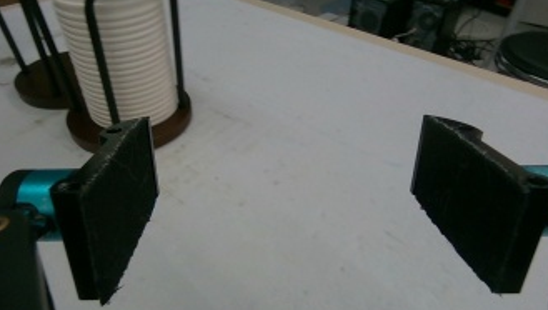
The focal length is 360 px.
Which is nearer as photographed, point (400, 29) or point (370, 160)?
point (370, 160)

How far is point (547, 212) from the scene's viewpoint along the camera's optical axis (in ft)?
0.237

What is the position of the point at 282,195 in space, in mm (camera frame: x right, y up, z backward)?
(6, -29, -261)

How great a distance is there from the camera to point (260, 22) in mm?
511

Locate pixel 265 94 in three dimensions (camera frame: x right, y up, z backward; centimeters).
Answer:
(-0.9, 6.1, -36.6)

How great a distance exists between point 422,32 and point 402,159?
5.141ft

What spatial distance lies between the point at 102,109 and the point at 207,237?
0.448 ft

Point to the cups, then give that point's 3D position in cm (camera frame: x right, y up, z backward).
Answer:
(115, 59), at (-11.1, 6.8, -25.0)

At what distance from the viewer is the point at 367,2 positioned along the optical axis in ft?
5.096

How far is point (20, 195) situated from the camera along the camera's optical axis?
3.02 inches

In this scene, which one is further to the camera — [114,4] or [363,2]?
[363,2]

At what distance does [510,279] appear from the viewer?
77 mm

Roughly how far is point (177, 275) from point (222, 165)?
9.7cm

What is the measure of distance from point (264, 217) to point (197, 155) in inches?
3.23

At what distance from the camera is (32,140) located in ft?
0.964

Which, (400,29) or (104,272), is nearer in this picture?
(104,272)

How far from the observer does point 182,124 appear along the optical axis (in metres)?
0.307

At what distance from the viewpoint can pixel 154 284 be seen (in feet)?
0.668
